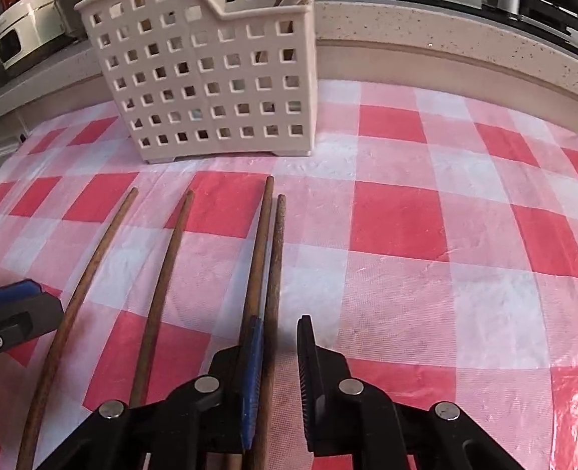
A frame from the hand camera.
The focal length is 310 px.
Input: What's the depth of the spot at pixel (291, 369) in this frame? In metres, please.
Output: Somewhere near 0.122 metres.
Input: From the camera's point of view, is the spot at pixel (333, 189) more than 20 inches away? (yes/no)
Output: no
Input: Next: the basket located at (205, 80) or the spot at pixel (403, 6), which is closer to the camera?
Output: Pretty sure it's the basket located at (205, 80).
